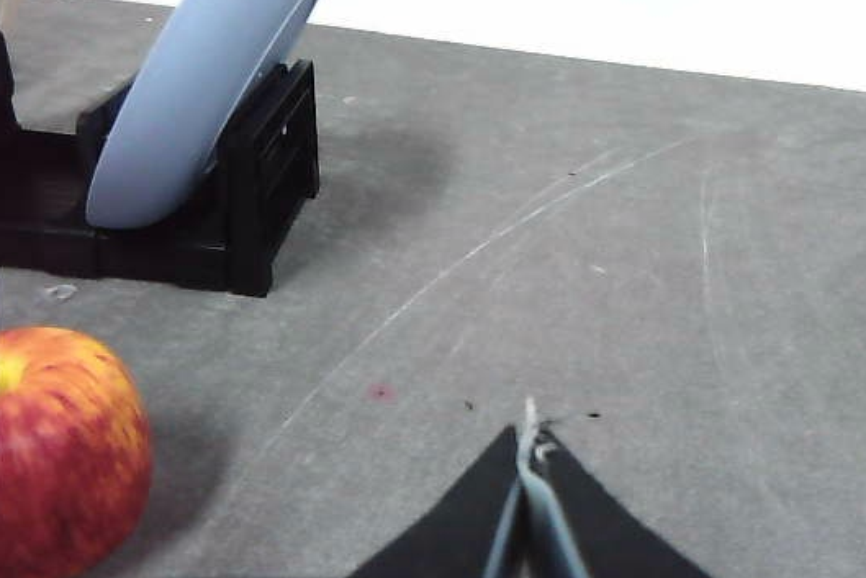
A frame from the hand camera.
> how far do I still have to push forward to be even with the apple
5.7 cm
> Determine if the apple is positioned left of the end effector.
Yes
